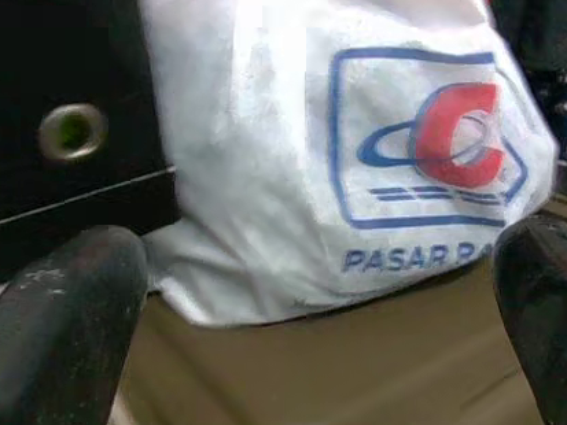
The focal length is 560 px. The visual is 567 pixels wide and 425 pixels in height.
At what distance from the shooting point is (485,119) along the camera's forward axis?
35.5cm

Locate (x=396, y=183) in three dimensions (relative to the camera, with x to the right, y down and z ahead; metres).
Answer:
(0.069, -0.018, 0.345)

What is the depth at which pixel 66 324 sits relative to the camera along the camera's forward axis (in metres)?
0.067

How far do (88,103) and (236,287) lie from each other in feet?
0.444

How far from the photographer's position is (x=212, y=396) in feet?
0.932

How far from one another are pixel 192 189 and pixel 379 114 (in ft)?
0.401

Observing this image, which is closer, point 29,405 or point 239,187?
point 29,405

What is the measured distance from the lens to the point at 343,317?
1.141ft

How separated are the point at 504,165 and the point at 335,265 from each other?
144 mm

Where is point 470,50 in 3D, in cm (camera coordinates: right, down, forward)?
(11.6, -10.1, 34.6)

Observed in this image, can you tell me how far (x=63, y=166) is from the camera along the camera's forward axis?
305mm

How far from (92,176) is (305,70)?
5.35 inches

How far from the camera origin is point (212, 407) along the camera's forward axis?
0.276 metres

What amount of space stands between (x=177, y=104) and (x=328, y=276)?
0.136 m

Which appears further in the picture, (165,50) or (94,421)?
(165,50)

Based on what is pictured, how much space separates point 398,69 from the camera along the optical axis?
0.334 m

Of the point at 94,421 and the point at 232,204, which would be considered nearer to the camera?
the point at 94,421

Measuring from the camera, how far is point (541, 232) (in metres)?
0.090

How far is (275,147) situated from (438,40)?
0.123 m

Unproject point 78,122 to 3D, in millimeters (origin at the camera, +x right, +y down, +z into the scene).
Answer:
(-110, -48, 302)

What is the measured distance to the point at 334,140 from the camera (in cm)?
33.2
